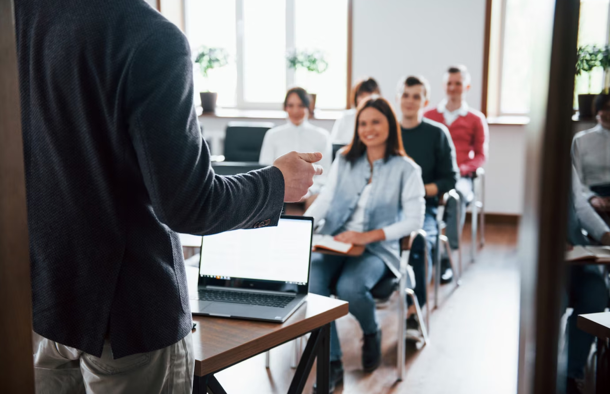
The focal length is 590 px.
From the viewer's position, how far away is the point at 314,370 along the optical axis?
108 inches

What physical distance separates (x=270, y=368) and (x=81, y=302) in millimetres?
2055

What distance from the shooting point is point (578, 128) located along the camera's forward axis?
55 cm

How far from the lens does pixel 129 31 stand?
84 centimetres

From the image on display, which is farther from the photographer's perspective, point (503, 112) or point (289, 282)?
point (503, 112)

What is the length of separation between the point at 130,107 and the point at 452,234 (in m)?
3.86

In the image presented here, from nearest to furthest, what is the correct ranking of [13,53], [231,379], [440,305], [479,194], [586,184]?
[13,53], [586,184], [231,379], [440,305], [479,194]

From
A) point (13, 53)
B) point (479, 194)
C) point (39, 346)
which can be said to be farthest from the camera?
point (479, 194)

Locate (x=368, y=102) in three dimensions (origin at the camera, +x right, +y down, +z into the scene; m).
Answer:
(0.32, -0.48, 3.04)

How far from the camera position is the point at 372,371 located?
2795mm

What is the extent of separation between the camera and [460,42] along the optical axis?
6.06 metres

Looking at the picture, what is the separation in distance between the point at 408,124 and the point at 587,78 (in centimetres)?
343

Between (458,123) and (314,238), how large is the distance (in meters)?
2.77

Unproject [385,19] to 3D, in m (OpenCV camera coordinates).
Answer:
(0.86, -1.90, 6.30)

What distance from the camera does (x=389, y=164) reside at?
2975 mm

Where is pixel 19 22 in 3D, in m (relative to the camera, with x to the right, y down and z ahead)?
(-0.44, -0.27, 0.91)

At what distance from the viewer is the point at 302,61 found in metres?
6.57

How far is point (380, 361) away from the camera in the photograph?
2.91 metres

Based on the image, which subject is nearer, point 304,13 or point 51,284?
point 51,284

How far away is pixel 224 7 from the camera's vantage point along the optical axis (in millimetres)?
7051

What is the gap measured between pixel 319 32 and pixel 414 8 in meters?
1.16

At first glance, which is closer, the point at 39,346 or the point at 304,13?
the point at 39,346

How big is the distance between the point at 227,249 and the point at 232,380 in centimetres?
115
